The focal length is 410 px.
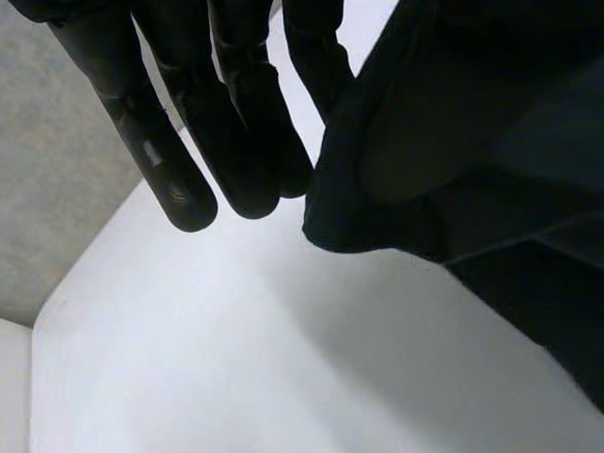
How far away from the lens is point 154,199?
550mm

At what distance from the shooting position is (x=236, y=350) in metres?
0.299

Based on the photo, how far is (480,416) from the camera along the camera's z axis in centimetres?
17.9

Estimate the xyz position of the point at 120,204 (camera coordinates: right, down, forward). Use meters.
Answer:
(-0.284, -0.035, 0.629)

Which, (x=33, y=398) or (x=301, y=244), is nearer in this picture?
(x=301, y=244)

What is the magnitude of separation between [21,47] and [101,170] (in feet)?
0.594

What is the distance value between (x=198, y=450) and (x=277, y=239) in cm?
16.2

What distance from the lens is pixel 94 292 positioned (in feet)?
1.708

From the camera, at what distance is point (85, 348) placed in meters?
0.460

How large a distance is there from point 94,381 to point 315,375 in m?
0.283

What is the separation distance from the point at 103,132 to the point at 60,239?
17.6 centimetres

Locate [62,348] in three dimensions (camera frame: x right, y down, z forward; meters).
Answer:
(-0.299, 0.152, 0.500)

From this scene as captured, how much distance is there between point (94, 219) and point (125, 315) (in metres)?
0.250

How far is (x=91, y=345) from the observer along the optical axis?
1.476ft

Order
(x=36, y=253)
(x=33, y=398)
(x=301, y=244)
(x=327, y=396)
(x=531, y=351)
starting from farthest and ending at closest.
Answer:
1. (x=36, y=253)
2. (x=33, y=398)
3. (x=301, y=244)
4. (x=327, y=396)
5. (x=531, y=351)

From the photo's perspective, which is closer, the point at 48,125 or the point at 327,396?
the point at 327,396

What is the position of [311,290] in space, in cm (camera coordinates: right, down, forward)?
(0.7, 4.4, 28.2)

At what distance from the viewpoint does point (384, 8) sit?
435mm

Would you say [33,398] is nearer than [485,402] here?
No

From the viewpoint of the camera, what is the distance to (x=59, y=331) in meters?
0.534

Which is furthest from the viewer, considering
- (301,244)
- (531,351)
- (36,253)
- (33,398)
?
(36,253)

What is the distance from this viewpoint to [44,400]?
46.0 cm

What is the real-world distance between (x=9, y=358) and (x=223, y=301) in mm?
392
